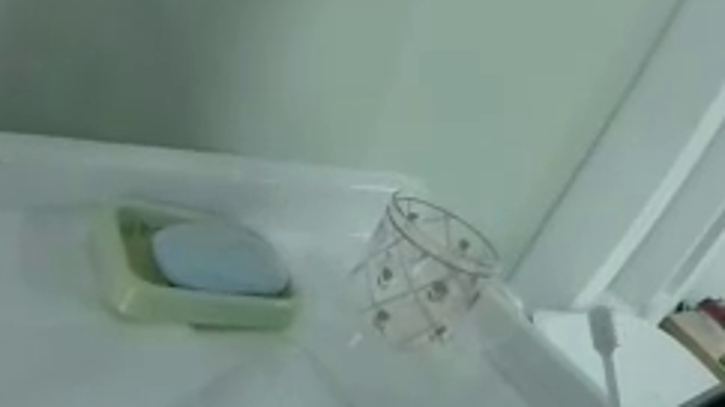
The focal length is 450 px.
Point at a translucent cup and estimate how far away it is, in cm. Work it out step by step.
Pixel: (426, 267)
Edge pixels: (370, 243), (470, 310)
Size in the image = sqrt((470 - 370)**2 + (310 - 243)**2) = 120 px
Real size ~ 8.3 cm
Distance = focal length * real size / size in the image = 450 * 8.3 / 120 = 31.1 cm
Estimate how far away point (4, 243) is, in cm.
21.2
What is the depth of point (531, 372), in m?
0.341
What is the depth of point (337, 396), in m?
0.255
